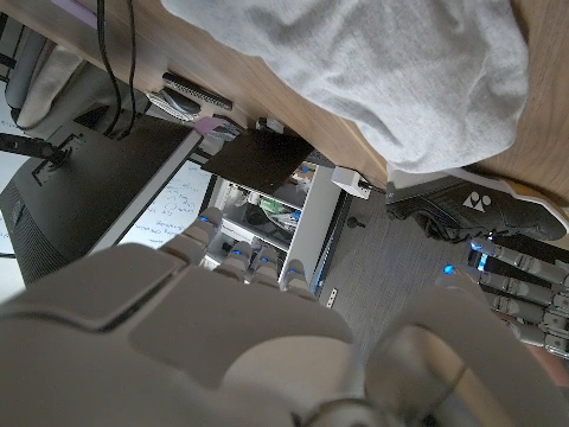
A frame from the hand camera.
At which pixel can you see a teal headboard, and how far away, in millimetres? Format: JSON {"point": null, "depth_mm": null}
Check whether the distance from the camera to the point at (x=391, y=46) is below 63 mm. Format: JSON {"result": false}
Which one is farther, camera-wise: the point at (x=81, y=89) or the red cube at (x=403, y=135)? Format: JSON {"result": null}
What is the depth value of the point at (x=7, y=43), in millimetres? Format: JSON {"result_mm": 1351}
The grey shirt at (x=392, y=71) is how far from the camera, in millimetres? Format: JSON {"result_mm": 154}
